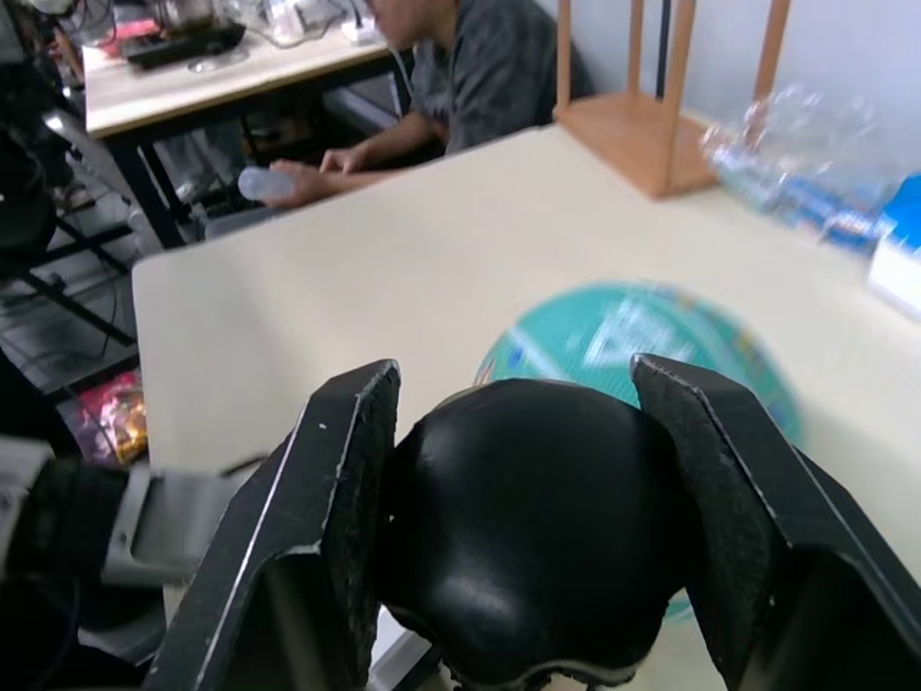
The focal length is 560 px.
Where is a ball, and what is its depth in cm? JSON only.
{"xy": [619, 327], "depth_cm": 26.6}
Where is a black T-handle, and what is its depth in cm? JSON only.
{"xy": [540, 533], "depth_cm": 6.9}
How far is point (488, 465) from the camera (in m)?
0.075
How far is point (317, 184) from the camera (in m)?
1.156
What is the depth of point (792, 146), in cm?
62.9
